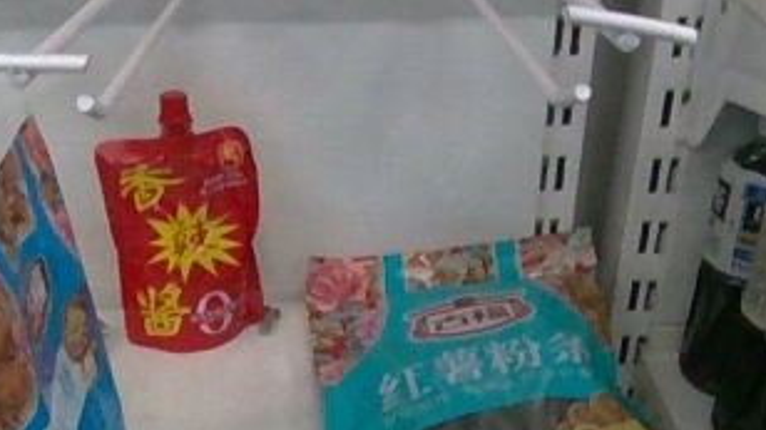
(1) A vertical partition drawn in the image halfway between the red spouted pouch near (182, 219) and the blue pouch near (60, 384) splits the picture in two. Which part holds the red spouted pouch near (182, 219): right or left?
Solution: right
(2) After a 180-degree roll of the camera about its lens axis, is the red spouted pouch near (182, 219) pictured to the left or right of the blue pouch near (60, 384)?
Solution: left
